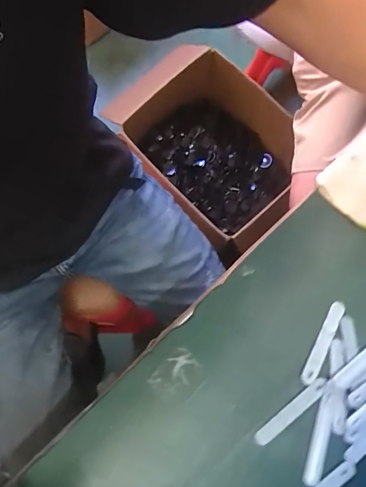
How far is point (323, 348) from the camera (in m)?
0.423
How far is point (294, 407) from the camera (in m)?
0.409
